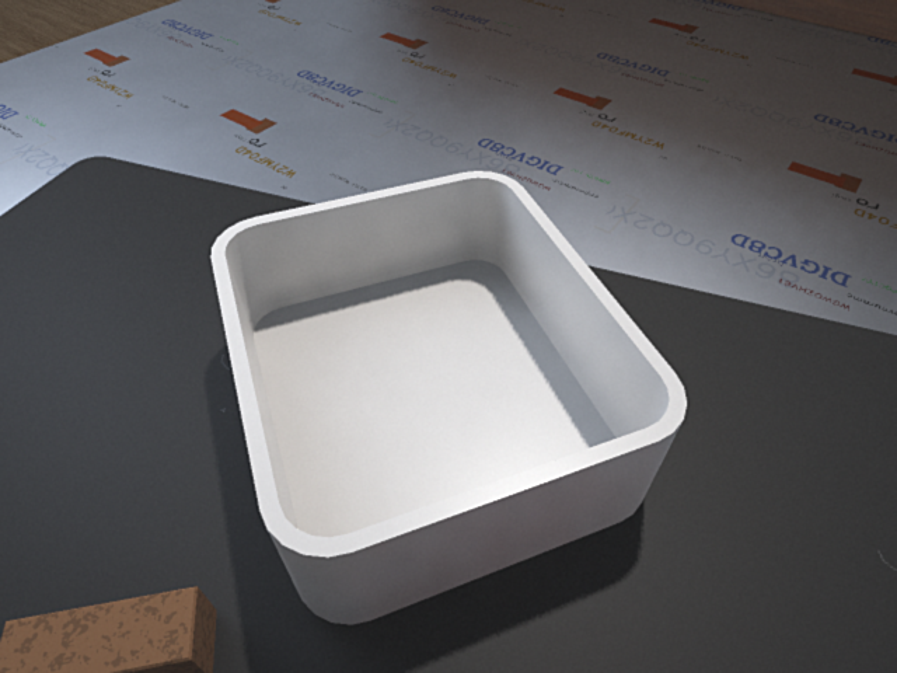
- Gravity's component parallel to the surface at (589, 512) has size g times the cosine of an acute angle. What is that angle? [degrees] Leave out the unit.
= 0
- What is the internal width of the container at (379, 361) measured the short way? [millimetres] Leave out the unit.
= 147
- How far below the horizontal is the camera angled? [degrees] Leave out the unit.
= 48
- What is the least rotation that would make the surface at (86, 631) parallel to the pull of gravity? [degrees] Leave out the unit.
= 90
